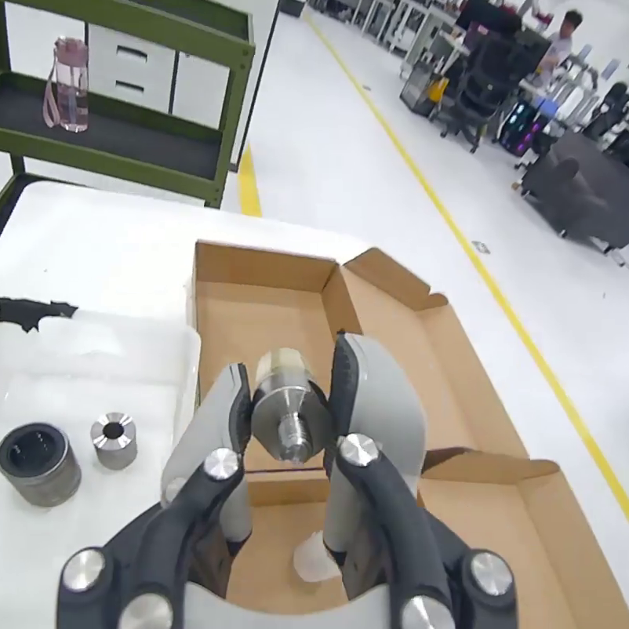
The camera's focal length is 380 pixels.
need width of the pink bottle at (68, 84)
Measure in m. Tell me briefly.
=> The pink bottle at (68, 84) is roughly 0.103 metres across.
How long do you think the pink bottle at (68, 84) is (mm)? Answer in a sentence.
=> The length of the pink bottle at (68, 84) is about 215 millimetres.
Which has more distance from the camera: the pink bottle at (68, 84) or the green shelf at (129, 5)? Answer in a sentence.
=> Comparing how far the green shelf at (129, 5) and the pink bottle at (68, 84) are from the camera, the farther is the pink bottle.
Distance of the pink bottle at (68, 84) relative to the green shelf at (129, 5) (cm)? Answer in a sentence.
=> The distance of the green shelf at (129, 5) from the pink bottle at (68, 84) is about 38.2 centimetres.
